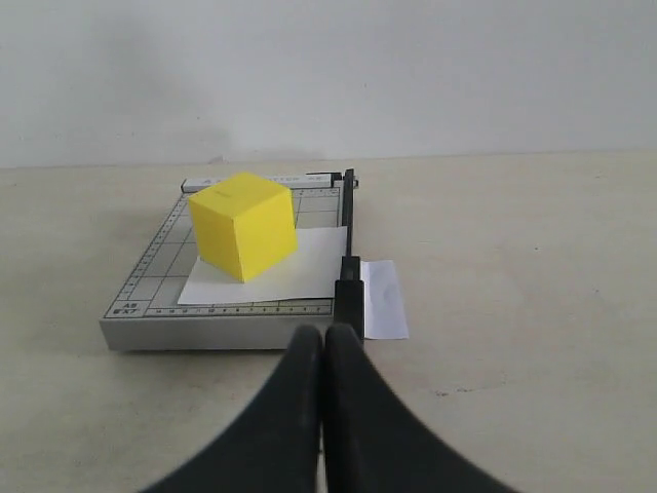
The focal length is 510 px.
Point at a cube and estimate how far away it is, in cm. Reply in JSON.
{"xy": [242, 216], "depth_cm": 38.2}
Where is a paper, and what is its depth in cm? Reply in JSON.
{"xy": [306, 274], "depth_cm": 40.9}
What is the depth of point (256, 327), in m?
0.373
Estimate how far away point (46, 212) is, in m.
0.613
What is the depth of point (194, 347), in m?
0.387
